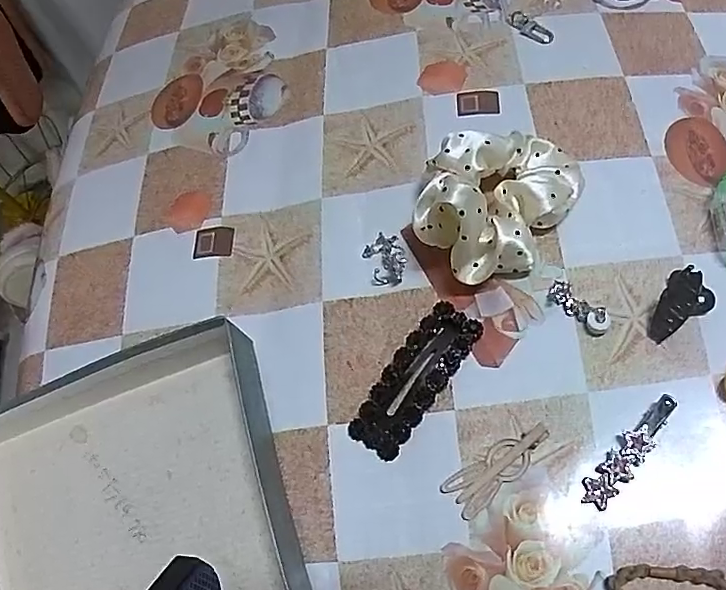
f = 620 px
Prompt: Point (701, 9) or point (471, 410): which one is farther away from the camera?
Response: point (701, 9)

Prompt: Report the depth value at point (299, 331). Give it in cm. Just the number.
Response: 32.8

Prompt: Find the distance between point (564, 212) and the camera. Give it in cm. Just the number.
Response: 30.6

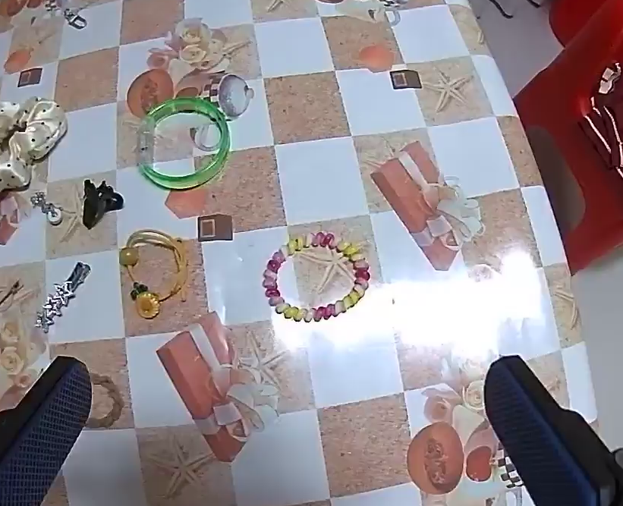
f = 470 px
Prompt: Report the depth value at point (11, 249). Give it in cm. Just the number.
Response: 32.5

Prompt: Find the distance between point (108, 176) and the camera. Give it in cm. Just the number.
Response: 34.7

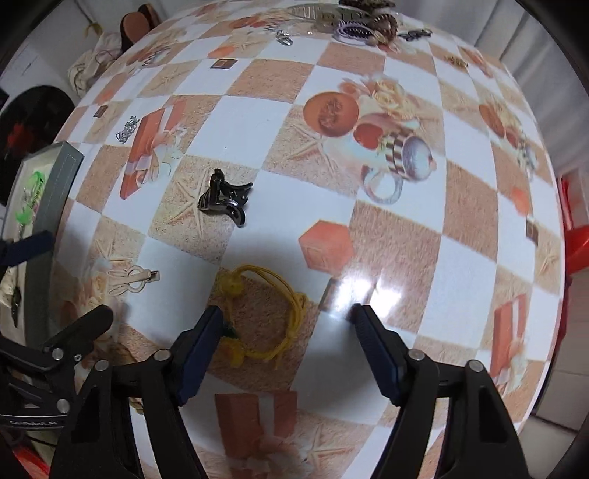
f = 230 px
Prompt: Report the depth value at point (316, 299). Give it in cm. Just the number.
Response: 12.6

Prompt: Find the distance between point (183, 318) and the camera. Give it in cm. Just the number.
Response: 12.8

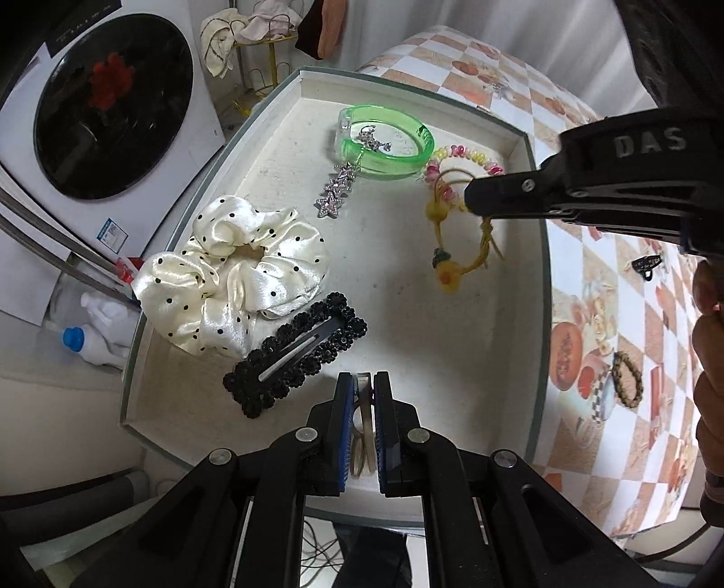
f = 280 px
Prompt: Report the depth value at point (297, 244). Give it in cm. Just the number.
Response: 14.8

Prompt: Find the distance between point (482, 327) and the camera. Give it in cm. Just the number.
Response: 16.2

